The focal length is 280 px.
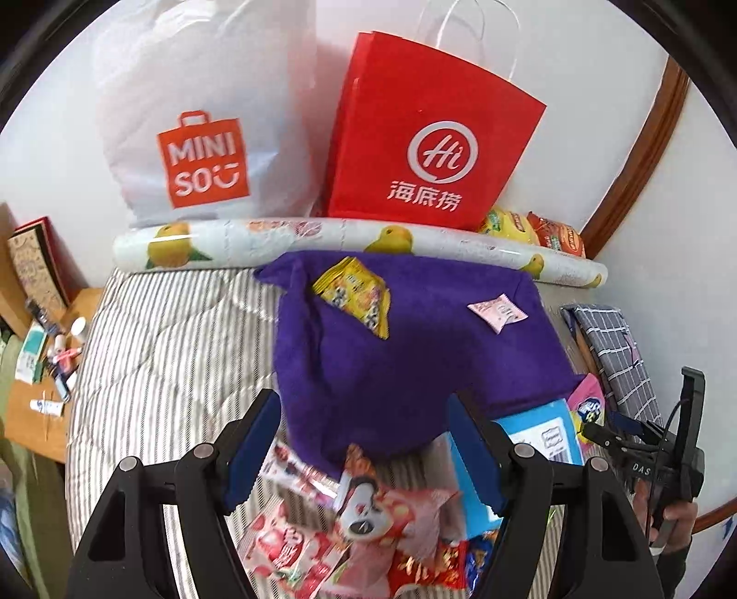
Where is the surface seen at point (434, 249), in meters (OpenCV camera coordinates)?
(0.084, -0.085, 0.326)

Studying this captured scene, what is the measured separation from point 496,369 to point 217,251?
1.104 ft

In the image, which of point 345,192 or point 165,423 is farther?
point 345,192

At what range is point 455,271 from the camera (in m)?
0.35

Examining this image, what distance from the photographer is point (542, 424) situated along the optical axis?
20.7cm

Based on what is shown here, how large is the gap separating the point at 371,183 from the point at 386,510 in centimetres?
31.5

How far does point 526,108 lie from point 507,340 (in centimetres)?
29.5

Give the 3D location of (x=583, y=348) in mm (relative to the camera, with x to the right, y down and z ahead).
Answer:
(361, 46, 362)

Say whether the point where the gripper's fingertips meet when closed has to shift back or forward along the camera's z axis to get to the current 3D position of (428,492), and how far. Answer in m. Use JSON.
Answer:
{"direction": "forward", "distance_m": 0.028}

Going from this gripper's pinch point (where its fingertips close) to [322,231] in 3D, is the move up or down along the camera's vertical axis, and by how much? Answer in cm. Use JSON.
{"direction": "up", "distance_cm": 12.8}

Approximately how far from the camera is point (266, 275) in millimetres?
295

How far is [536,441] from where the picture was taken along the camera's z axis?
196 millimetres

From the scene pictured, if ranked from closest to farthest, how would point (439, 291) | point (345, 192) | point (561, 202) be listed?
point (345, 192), point (439, 291), point (561, 202)

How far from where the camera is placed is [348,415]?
0.23 meters

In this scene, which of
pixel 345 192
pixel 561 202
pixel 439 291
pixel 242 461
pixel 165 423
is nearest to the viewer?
pixel 242 461

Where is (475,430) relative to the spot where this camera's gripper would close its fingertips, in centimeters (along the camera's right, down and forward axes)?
(3.7, 0.1, -4.8)

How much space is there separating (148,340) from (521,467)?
1.025ft

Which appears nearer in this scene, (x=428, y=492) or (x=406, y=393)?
(x=428, y=492)

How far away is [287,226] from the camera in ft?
0.90

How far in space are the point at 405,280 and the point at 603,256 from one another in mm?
659

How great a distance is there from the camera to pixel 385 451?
0.647 feet

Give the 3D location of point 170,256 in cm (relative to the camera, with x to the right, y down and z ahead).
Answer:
(-20.7, -6.8, 24.6)

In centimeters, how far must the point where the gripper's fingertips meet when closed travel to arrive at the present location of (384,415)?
12.2

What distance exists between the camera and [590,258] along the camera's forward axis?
1.942ft

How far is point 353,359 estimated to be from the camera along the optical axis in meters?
0.27

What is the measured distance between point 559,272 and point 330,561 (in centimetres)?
52.5

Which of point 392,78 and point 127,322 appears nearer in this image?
point 392,78
